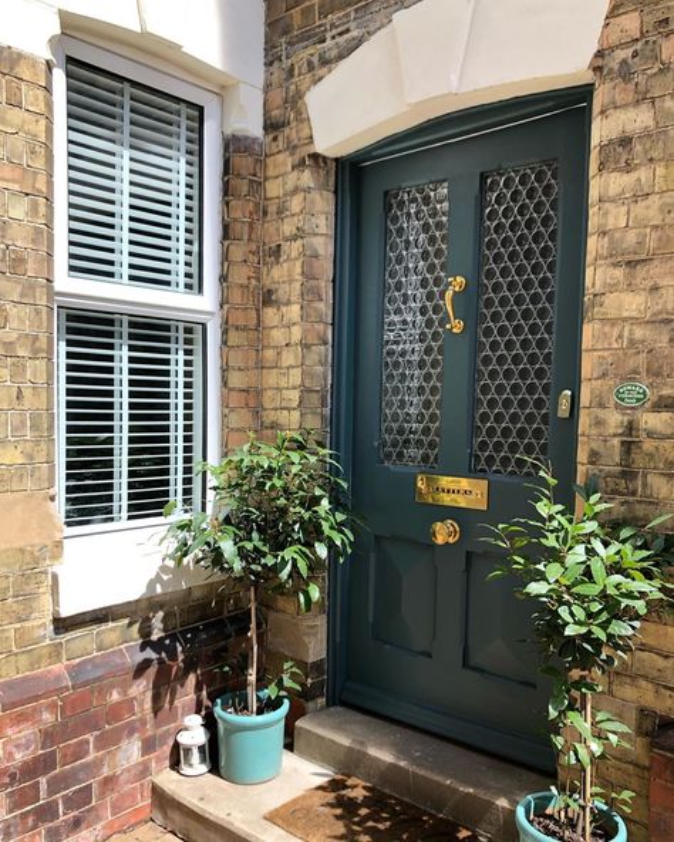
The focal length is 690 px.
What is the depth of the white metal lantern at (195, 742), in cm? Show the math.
Edges: (190, 714), (194, 777)
Real span ≈ 26.5 cm
Apparent span = √((194 - 190)² + (777 - 714)²) = 63 px
Distance = focal length · real span / apparent span = 690 · 26.5 / 63 = 290.2 cm
